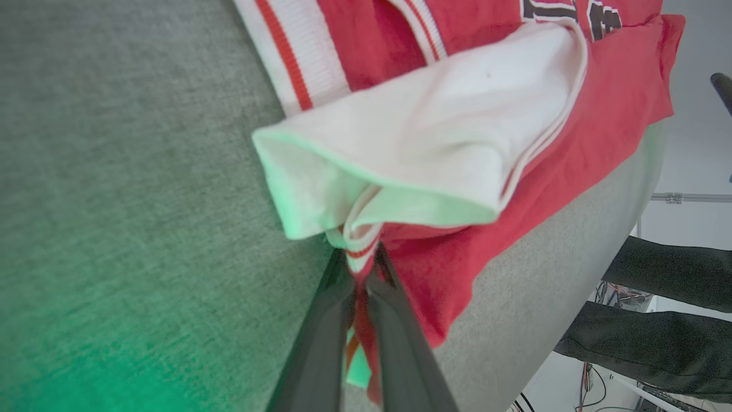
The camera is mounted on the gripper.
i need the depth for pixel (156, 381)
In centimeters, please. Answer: 6.6
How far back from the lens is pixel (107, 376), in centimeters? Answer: 6.1
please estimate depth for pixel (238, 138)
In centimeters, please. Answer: 6.9
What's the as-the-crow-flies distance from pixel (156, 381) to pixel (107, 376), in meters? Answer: 0.011
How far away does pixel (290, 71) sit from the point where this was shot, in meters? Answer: 0.074
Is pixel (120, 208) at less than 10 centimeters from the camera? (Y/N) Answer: Y
